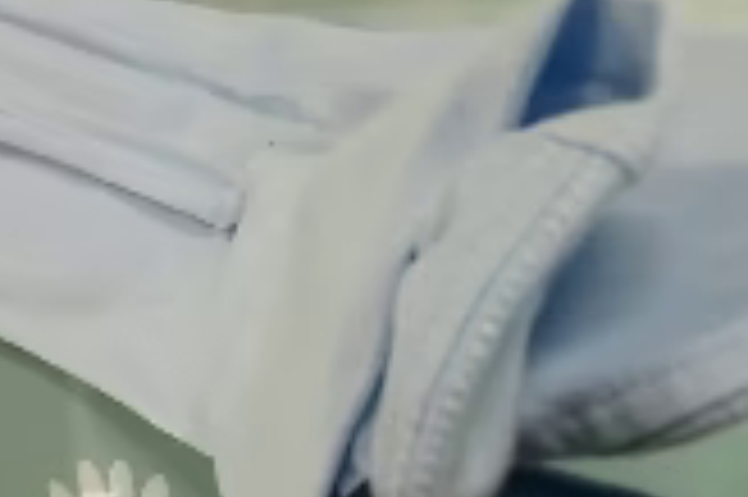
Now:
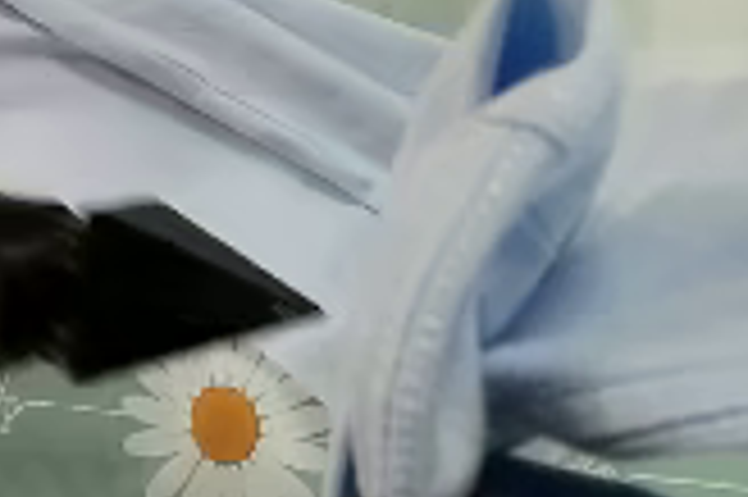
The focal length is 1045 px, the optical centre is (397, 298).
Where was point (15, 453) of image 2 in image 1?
out of view
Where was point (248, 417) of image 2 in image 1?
out of view
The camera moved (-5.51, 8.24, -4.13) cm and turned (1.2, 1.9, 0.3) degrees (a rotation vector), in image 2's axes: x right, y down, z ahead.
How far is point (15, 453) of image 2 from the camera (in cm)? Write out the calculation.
Same point in image 1: out of view, so can't triangulate
Depth by eye ~ 56.5 cm
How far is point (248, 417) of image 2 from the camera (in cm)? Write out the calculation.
Same point in image 1: out of view, so can't triangulate
Depth by eye ~ 50.5 cm
